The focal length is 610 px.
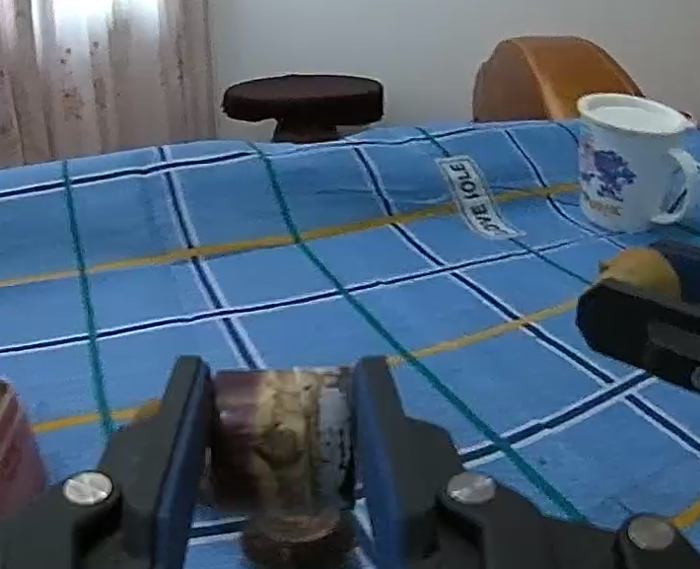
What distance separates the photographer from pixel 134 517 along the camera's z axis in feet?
0.243

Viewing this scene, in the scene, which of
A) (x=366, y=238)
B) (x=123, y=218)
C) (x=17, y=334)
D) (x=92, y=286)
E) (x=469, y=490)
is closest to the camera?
(x=469, y=490)

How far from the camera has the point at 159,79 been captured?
2035mm

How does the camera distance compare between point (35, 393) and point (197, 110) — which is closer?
point (35, 393)

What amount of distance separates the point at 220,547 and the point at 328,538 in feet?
0.145

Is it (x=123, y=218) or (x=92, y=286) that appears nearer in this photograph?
(x=92, y=286)

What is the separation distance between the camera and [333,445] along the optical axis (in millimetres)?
118

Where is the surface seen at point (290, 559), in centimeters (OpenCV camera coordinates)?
(-1.8, 9.2, 18.6)

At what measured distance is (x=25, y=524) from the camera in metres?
0.067

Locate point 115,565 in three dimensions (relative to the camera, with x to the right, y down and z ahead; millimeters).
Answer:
(-29, 38, 69)

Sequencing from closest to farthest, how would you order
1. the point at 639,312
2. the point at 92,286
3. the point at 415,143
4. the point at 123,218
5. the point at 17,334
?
the point at 639,312 → the point at 17,334 → the point at 92,286 → the point at 123,218 → the point at 415,143

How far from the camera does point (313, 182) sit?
0.459 m

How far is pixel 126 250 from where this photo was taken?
40.4 cm

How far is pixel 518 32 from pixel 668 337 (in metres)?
2.563

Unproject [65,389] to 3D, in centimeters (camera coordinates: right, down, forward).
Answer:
(-14.3, 5.6, 28.0)

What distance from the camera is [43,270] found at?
1.249 feet

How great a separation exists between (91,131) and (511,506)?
1.855 meters

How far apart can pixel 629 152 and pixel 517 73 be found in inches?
48.01

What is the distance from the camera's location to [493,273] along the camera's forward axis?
403 millimetres

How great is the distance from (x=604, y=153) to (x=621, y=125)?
27 mm

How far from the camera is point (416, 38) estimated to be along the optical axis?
241.3cm

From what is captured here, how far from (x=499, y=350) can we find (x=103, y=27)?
1.840 m

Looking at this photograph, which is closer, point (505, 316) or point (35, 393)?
point (35, 393)
